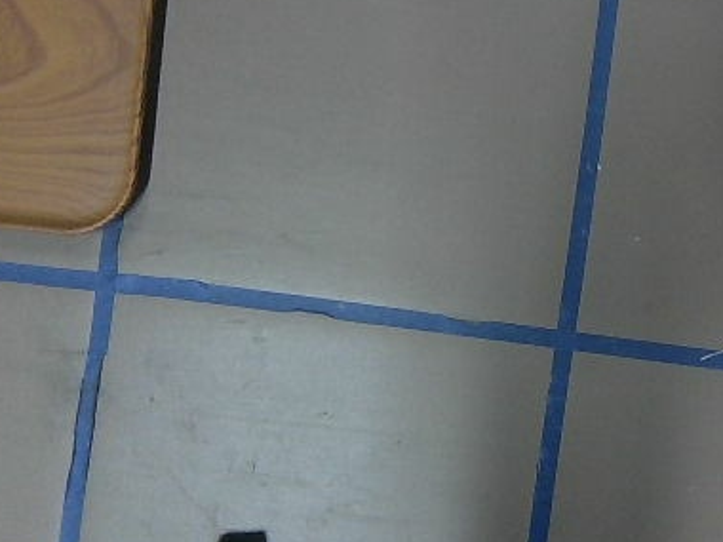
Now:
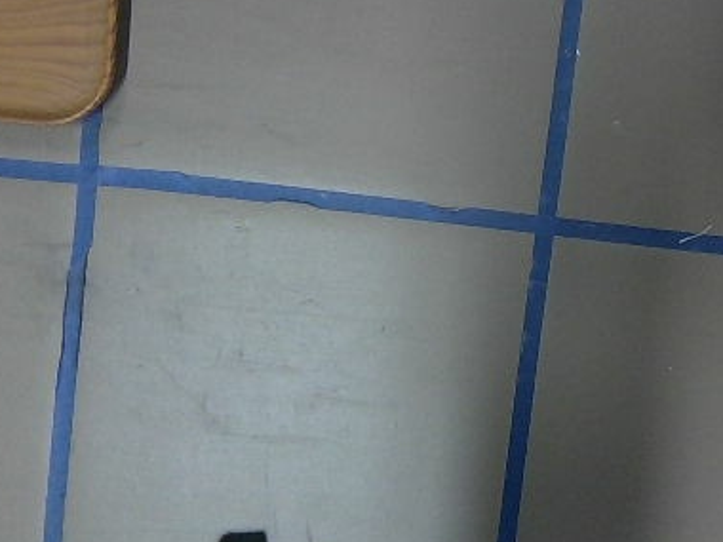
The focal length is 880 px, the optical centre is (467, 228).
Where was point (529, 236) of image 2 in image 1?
[549, 351]
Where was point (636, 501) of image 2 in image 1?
out of view
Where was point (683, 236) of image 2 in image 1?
[705, 353]
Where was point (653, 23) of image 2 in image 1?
[674, 140]
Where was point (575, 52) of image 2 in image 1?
[596, 167]
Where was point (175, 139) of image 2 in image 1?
[195, 248]
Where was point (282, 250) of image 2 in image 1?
[298, 361]
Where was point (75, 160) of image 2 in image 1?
[93, 267]
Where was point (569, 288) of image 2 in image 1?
[589, 404]
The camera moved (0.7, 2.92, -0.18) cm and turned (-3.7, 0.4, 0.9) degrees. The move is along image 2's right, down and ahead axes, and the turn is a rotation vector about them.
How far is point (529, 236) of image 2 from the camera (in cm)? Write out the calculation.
Same point in image 1: (549, 351)
Lens distortion: small
With the camera's turn undone = (549, 351) rotated by (3.7, -0.4, -0.9) degrees = (544, 292)
Parallax in y = 292 - 236 = 56 px
Pixels from centre = 292 - 228 = 64 px
Depth = (focal length * move down - pixels from centre * move ahead) / parallax = (880 * 2.92 - 64 * (-0.18)) / 56 = (2569.6 - (-11.52)) / 56 = 2581.12 / 56 = 46.1 cm
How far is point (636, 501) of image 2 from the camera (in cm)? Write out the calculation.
Same point in image 1: out of view, so can't triangulate
Depth ≈ 47.6 cm
